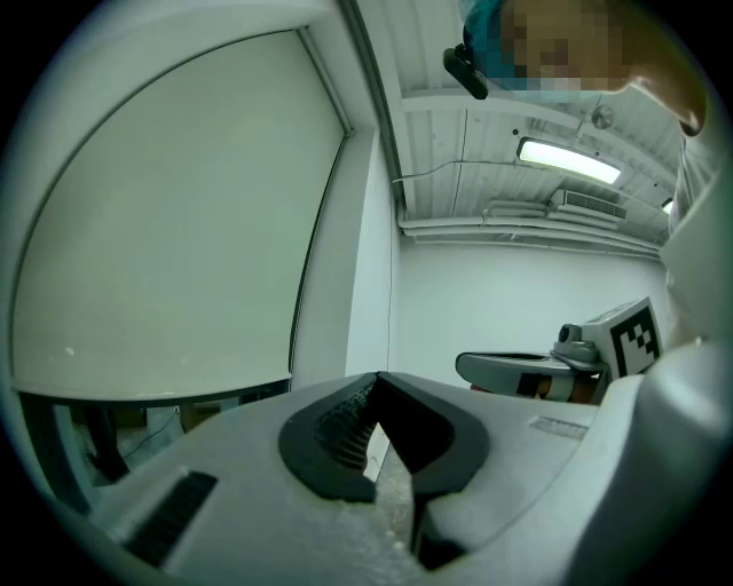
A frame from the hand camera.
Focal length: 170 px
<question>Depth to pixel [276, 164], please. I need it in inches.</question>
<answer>approx. 17.8 in</answer>
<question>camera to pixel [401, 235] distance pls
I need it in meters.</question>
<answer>approx. 2.240 m</answer>
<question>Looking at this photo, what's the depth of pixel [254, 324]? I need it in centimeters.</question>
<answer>approx. 42.7 cm</answer>
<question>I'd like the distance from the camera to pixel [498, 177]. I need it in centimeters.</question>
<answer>approx. 133.8 cm</answer>
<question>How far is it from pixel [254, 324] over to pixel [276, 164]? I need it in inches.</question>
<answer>approx. 20.3 in</answer>
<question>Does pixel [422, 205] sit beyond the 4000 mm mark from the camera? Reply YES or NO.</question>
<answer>NO</answer>
